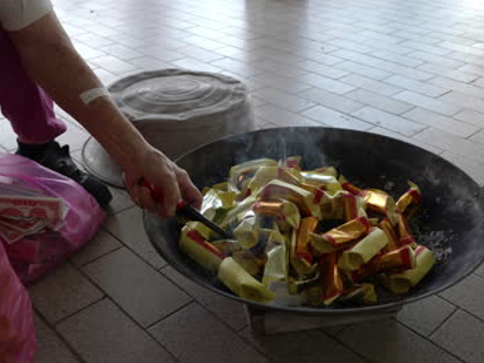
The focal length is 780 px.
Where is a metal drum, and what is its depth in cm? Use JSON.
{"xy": [173, 113], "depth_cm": 169.6}
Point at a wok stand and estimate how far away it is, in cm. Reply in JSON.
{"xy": [308, 321], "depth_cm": 123.2}
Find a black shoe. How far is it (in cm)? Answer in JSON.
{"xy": [65, 167], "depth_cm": 163.2}
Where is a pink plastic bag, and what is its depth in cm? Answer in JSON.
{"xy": [50, 184], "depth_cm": 147.8}
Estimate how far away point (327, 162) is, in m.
1.47
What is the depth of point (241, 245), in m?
1.28
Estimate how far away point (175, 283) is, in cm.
142.9
